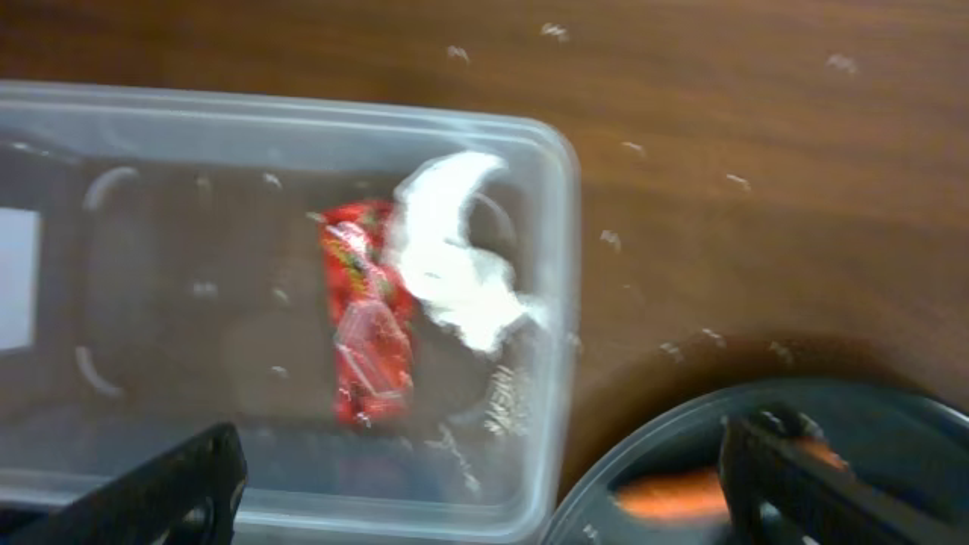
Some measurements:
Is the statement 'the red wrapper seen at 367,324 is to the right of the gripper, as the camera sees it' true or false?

False

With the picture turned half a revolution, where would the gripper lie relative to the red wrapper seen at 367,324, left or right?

Left

